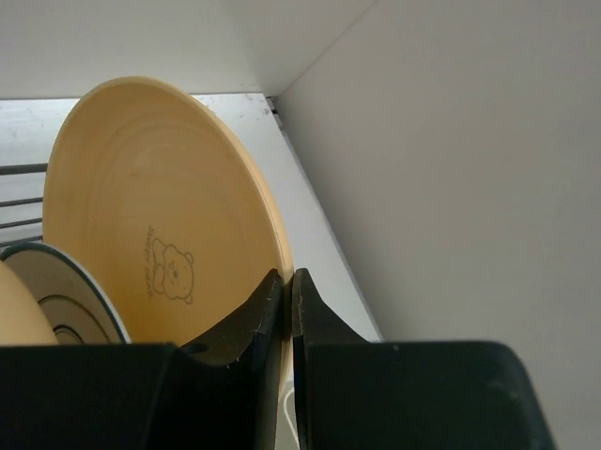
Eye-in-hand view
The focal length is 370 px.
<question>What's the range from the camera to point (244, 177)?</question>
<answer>Its depth is about 15.2 cm.</answer>
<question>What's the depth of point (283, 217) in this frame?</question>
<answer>Point (283, 217) sits about 51.0 cm away.</answer>
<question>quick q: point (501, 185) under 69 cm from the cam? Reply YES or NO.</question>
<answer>YES</answer>
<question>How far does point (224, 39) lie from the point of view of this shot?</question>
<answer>Depth: 41.1 cm.</answer>
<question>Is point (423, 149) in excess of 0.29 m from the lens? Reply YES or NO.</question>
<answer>YES</answer>
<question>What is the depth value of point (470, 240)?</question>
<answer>Around 47.6 cm.</answer>
